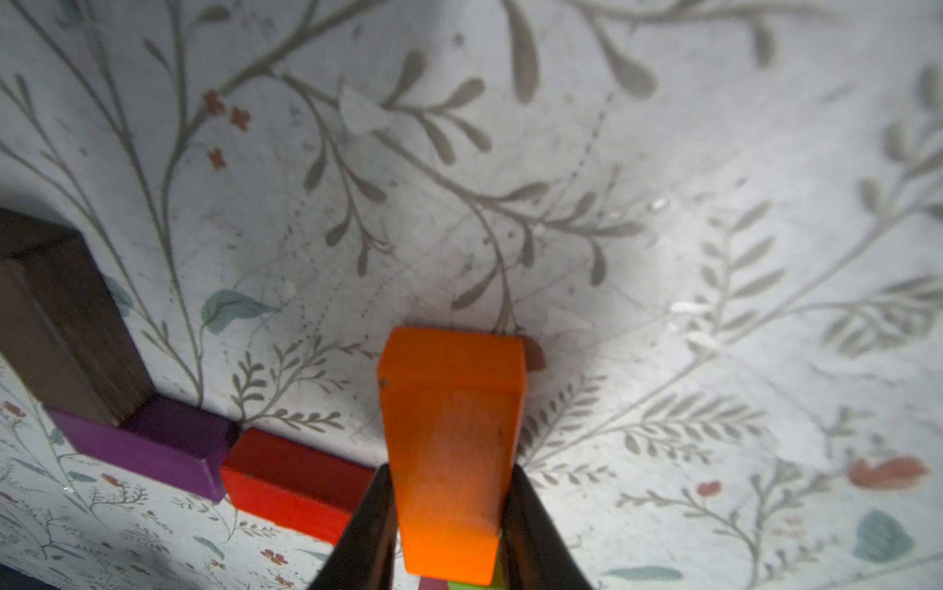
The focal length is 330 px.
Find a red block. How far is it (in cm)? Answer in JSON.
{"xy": [290, 484], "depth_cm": 10.6}
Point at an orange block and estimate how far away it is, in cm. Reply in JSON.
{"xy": [453, 377], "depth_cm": 6.6}
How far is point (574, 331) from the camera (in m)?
0.069
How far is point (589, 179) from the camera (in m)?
0.054
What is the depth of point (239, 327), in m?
0.091
